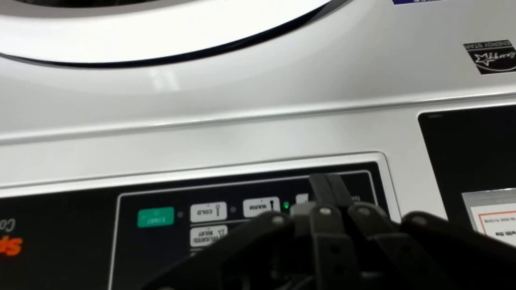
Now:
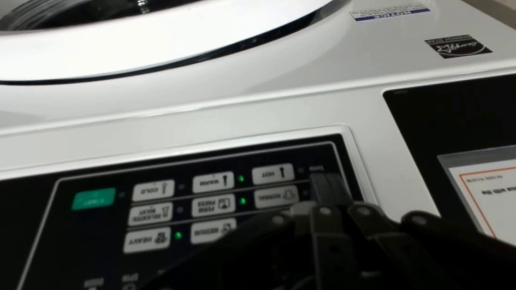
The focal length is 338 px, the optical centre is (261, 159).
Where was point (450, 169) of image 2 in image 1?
[471, 208]
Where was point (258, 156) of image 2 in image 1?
[300, 182]
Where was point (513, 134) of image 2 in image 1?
out of view
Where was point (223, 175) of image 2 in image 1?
[270, 200]
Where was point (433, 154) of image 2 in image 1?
[458, 191]
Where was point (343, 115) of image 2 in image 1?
[379, 140]
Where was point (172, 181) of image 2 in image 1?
[224, 204]
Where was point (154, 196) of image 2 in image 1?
[209, 218]
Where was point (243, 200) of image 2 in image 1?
hidden
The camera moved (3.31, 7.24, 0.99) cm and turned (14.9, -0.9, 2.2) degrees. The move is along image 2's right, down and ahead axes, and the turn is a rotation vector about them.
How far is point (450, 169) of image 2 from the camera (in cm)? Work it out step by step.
Match in image 1: (471, 208)
Lens distortion: small
Corrected for the turn = (471, 208) rotated by (-14.9, 0.9, -2.2) degrees = (498, 295)
Shift in y = 295 - 169 = 126 px
Pixels from centre = 295 - 159 = 136 px
Depth = (focal length * move down - pixels from centre * move ahead) / shift = (338 * 7.24 - 136 * 0.99) / 126 = (2447.12 - 134.64) / 126 = 2312.48 / 126 = 18.4 cm
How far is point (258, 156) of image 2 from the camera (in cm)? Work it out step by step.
Match in image 1: (300, 182)
Lens distortion: small
Corrected for the turn = (300, 182) rotated by (-14.9, 0.9, -2.2) degrees = (310, 272)
Shift in y = 272 - 156 = 116 px
Pixels from centre = 272 - 159 = 113 px
Depth = (focal length * move down - pixels from centre * move ahead) / shift = (338 * 7.24 - 113 * 0.99) / 116 = (2447.12 - 111.87) / 116 = 2335.25 / 116 = 20.1 cm
